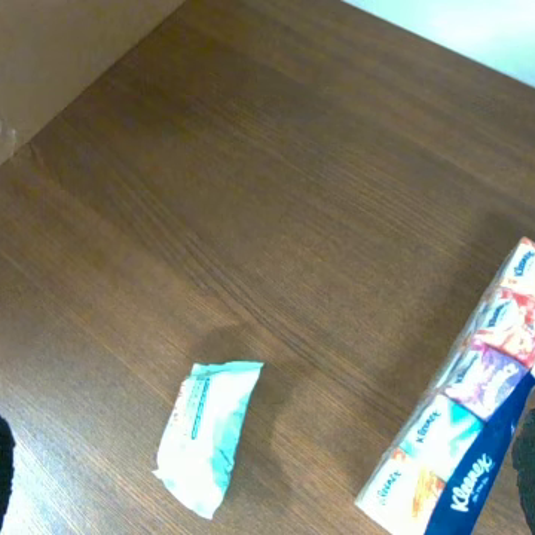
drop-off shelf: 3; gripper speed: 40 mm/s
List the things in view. A small white and pale teal packet, a Kleenex multipack, a brown wood-grain surface, a tan box-like surface, a pale bluish surface and dark gripper tips at the edges are in view.
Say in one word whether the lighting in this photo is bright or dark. Bright
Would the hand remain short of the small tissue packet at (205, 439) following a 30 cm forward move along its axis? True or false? false
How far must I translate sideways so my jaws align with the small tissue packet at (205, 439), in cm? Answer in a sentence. Compared with the fingertips, the small tissue packet at (205, 439) sits off to the side by 6.1 cm left.
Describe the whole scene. A brown wood-grain surface is seen from above, with a small white and pale teal packet lying near the bottom. To the right is a long Kleenex multipack with colourful packs and a dark blue band. A tan, box-like surface shows in the top left corner, and a pale bluish surface shows in the top right.
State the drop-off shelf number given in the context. The drop-off shelf is number 3.
